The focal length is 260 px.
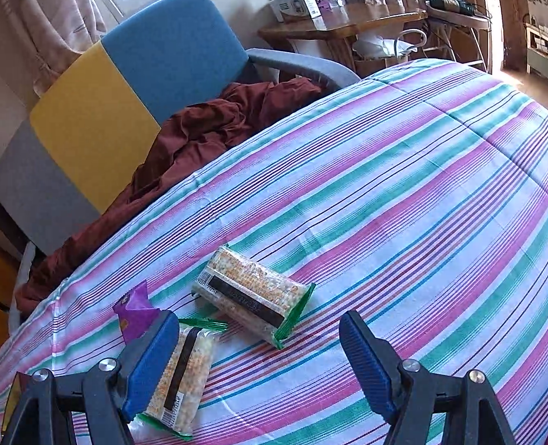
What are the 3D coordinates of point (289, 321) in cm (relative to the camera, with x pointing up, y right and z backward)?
(-7.1, 1.2, -17.4)

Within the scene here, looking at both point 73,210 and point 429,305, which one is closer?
point 429,305

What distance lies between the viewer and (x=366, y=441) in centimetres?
11.2

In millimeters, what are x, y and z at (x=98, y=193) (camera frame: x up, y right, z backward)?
(116, -625, -752)

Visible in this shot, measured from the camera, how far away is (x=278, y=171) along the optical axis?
0.965ft

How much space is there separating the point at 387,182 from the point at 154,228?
0.956ft

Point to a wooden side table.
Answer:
(343, 23)

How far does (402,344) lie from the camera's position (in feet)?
0.480

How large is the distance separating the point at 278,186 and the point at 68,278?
0.400m

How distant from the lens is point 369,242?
204mm

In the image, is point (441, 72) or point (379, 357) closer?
point (379, 357)

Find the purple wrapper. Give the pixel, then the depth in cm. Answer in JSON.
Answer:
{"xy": [136, 310], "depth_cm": 20.9}

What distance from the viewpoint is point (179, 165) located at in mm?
424

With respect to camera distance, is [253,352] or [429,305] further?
[253,352]

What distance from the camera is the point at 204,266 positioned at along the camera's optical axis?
251mm

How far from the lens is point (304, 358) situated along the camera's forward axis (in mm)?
166

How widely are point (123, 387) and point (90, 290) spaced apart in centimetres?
33.2

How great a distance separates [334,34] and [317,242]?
0.674m

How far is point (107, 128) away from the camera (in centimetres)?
65.9
